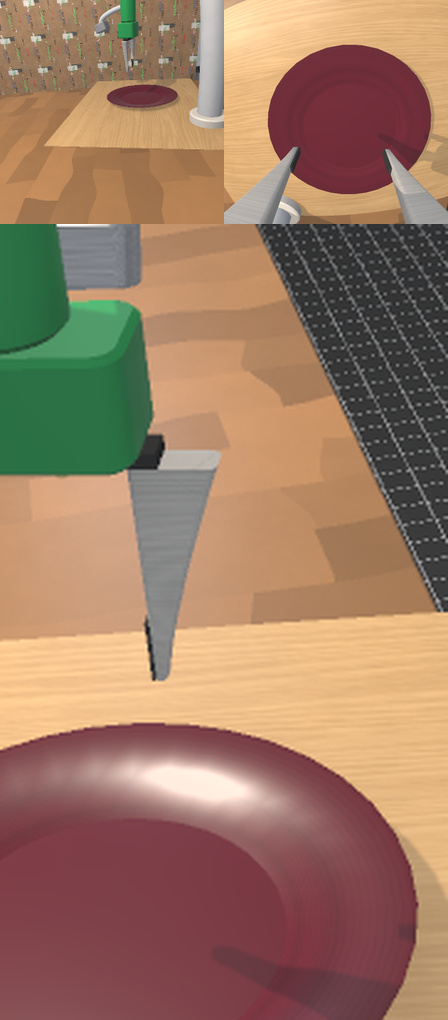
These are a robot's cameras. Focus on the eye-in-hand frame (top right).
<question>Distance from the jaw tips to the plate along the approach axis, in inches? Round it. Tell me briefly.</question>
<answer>Looking down the gripper's axis, the fingertips are behind the plate by 4 inches.</answer>
